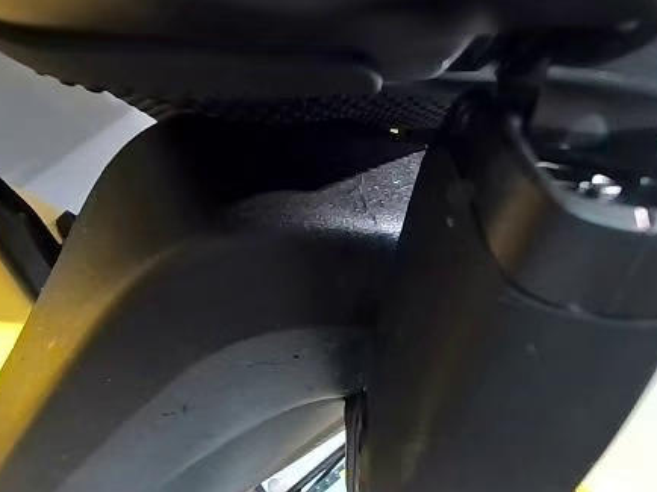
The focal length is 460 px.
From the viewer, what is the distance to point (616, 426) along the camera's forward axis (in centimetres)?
6.8

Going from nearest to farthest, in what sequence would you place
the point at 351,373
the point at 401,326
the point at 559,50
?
1. the point at 559,50
2. the point at 401,326
3. the point at 351,373

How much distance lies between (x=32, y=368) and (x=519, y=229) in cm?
12.1

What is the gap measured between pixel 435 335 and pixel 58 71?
0.06 meters

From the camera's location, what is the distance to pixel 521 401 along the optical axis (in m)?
0.07

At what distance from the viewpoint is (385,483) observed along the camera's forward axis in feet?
0.28

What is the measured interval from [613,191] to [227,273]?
0.06m

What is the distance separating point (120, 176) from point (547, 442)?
0.09 meters

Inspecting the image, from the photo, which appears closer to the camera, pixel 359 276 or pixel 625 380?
pixel 625 380

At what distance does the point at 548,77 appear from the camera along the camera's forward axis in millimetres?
52

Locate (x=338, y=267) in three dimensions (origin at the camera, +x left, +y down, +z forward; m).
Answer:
(-0.002, 0.004, 0.082)

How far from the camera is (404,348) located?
2.84 inches

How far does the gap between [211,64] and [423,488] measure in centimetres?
7.7

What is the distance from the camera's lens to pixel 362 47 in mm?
53

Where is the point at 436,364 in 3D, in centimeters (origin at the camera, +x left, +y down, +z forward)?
(-1.6, 1.7, 6.8)

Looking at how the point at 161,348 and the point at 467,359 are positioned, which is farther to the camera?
the point at 161,348

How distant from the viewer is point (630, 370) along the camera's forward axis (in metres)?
0.06

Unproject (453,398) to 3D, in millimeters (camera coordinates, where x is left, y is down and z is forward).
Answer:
(-18, 22, 68)

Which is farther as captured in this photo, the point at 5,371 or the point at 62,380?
the point at 5,371

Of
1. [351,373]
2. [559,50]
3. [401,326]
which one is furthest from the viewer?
[351,373]

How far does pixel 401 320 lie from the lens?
7.3 centimetres

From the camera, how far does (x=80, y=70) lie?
0.06 meters

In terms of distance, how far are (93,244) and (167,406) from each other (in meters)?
0.04
